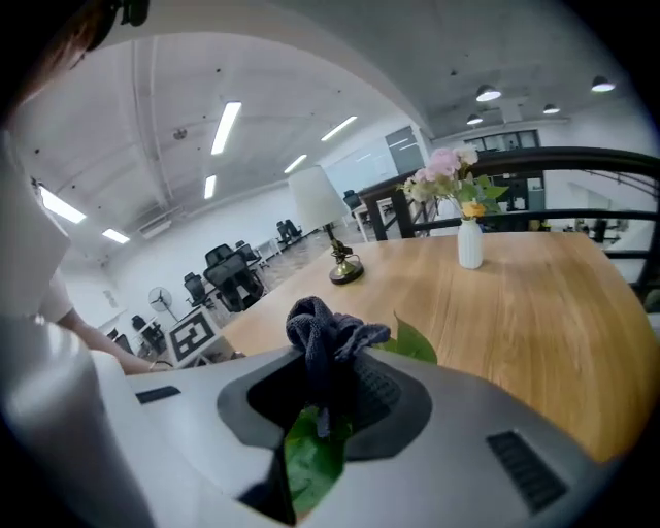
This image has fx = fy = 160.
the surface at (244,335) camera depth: 45.2cm.
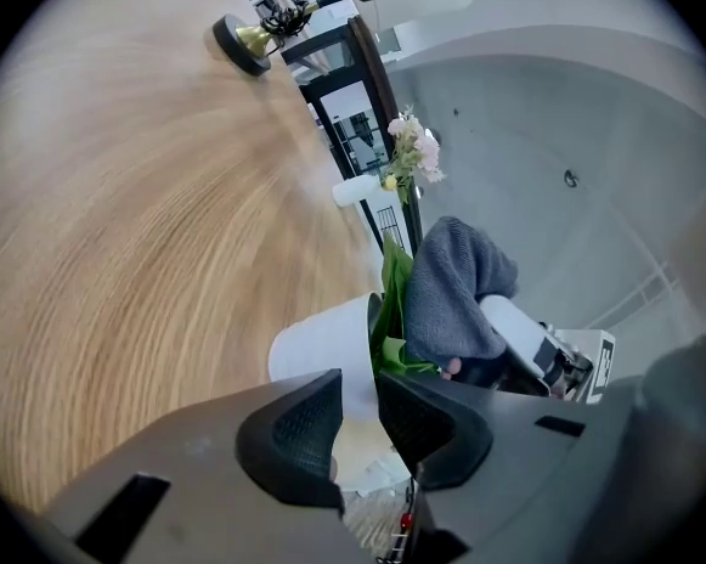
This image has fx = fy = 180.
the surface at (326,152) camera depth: 48.7cm.
